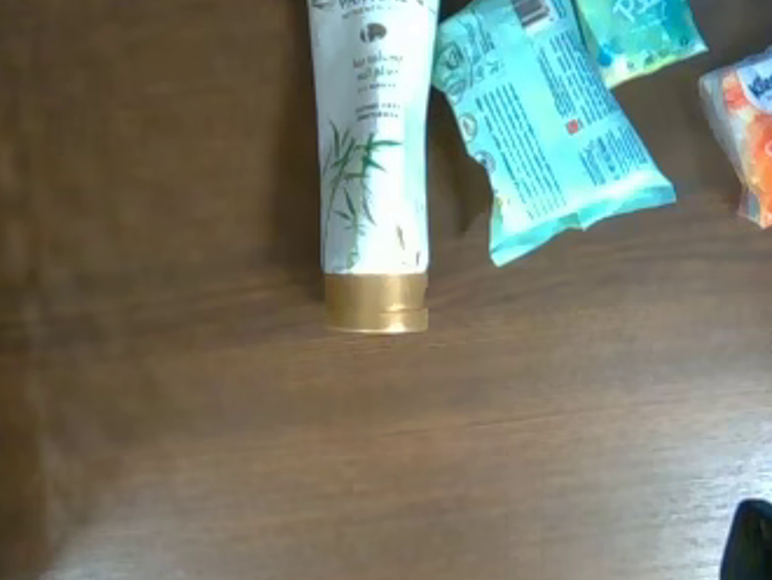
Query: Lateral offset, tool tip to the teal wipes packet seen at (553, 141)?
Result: The lateral move that lines the hand up with the teal wipes packet seen at (553, 141) is 8.6 cm to the right.
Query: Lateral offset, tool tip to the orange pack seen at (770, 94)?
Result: The lateral move that lines the hand up with the orange pack seen at (770, 94) is 18.6 cm to the right.
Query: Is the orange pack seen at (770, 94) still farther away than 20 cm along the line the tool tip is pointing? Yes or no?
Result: yes
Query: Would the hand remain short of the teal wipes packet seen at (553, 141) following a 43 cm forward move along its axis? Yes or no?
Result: no
